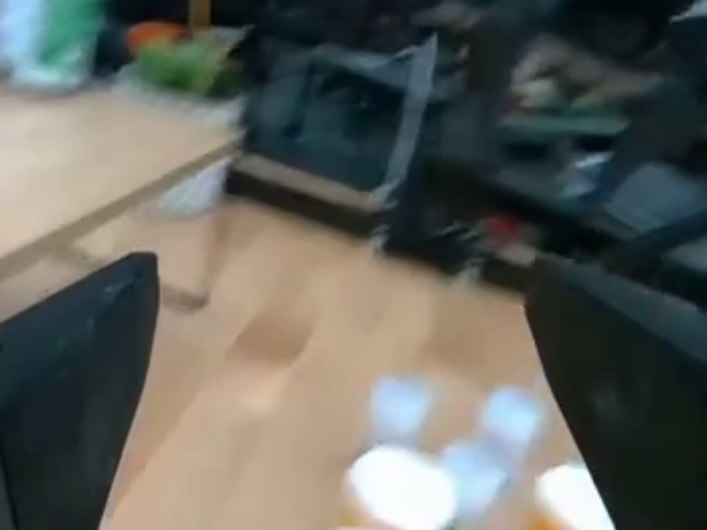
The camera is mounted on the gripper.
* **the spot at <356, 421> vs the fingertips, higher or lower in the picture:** Lower
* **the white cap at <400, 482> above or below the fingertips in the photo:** Below
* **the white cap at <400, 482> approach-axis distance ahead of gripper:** 13.9 centimeters
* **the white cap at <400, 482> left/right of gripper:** Right
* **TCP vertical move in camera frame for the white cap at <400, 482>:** Down
